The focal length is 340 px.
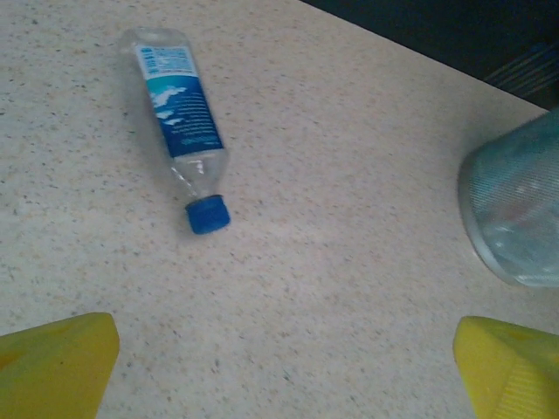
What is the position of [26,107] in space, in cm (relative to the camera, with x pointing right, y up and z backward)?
(-18.8, 7.5, -25.0)

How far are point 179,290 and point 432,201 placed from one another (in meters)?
0.331

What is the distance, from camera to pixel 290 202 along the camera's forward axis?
33.5 cm

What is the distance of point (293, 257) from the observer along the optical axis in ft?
1.055

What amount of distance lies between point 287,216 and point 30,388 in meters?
0.274

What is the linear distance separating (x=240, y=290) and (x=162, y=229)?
0.272 feet

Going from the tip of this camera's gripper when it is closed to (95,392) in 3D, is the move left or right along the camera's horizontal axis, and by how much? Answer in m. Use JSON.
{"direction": "left", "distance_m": 0.048}

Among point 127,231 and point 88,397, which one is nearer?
point 88,397

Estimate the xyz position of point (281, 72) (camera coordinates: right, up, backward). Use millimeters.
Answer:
(2, 150, -373)

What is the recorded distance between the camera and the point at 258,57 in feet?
1.195

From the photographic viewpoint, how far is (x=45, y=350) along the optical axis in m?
0.069

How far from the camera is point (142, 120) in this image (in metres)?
0.288

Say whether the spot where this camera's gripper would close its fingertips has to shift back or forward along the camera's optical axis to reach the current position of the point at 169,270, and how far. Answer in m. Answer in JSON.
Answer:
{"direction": "forward", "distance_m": 0.175}

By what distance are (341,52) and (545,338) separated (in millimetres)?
420

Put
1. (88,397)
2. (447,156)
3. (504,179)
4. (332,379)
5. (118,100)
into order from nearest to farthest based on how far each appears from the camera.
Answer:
(88,397), (118,100), (332,379), (504,179), (447,156)

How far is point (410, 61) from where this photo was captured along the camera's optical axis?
0.493 metres

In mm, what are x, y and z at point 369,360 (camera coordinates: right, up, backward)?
(89, -148, -332)

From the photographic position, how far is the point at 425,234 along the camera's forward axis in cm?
41.3

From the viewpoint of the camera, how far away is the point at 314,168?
1.184 feet

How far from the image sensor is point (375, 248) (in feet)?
1.215

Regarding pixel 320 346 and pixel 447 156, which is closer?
pixel 320 346

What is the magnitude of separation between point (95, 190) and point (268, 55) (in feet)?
0.756

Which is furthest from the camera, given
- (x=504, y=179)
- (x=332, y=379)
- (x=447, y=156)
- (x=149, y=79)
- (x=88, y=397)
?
(x=447, y=156)

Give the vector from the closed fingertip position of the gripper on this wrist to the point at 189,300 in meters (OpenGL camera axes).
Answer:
(-0.073, -0.038, -0.176)

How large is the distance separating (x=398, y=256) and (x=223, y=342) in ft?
0.717

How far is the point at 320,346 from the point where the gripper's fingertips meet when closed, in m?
0.239

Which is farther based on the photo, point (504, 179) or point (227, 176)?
point (504, 179)
